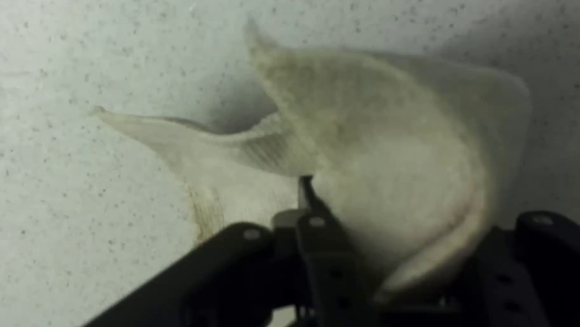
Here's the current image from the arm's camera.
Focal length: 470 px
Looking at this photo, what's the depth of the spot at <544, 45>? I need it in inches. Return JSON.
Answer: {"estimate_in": 7.6}
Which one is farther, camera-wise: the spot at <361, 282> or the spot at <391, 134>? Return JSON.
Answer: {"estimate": "spot at <391, 134>"}
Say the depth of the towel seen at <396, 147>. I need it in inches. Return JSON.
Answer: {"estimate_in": 5.5}
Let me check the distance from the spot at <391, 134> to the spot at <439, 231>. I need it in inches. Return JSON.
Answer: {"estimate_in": 1.2}
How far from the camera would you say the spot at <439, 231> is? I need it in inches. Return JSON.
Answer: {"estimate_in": 5.0}
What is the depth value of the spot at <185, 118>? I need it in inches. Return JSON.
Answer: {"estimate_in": 8.5}
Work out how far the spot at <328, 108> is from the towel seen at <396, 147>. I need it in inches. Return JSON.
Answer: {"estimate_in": 1.0}
